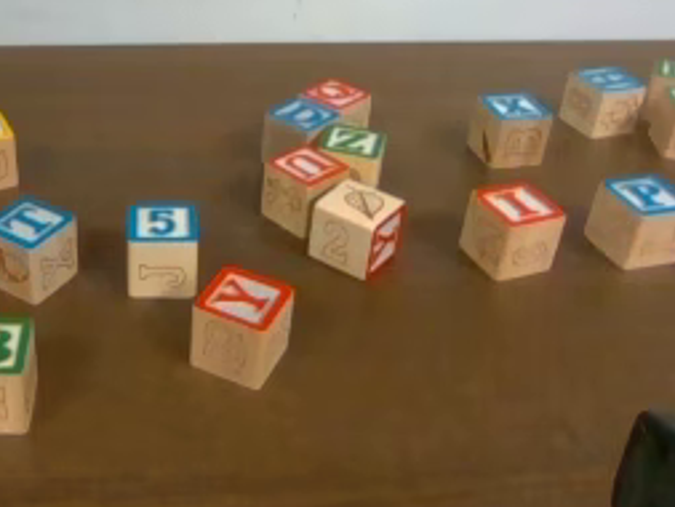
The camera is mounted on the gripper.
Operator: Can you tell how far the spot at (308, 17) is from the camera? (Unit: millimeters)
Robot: 612 mm.
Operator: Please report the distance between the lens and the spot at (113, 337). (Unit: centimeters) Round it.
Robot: 35 cm.
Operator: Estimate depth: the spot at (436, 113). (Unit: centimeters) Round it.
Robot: 55 cm.
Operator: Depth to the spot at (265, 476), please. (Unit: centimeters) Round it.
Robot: 31 cm.
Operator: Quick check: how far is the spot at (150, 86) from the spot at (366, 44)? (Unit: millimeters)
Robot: 171 mm.
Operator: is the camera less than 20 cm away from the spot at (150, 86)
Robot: No.
